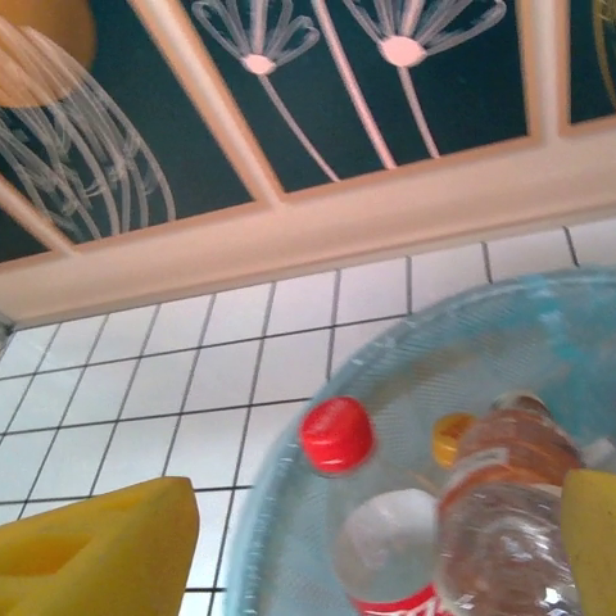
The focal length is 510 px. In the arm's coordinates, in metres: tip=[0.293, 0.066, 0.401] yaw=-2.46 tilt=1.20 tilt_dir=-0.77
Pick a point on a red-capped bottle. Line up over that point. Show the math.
Red-capped bottle: at (381, 510)
Going straight down, the gripper lands at: (462, 605)
Offset right in the picture ≈ -0.040 m
Offset up in the picture ≈ 0.053 m
Picture right, in the arm's axes = (cos(yaw), sin(yaw)) = (cos(-2.46), sin(-2.46)) = (-0.777, -0.630)
Picture up, in the arm's axes = (-sin(yaw), cos(yaw)) = (0.630, -0.777)
Move = offset right · picture right + offset up · picture up = -0.040 · (-0.777, -0.630) + 0.053 · (0.630, -0.777) = (0.064, -0.016) m
Goal = tip + move = (0.293, 0.066) + (0.064, -0.016) = (0.357, 0.050) m
Distance to move = √(0.064² + (-0.016)²) = 0.066 m
Already lined up (within 0.02 m)? 0.066 ≥ 0.02, so no
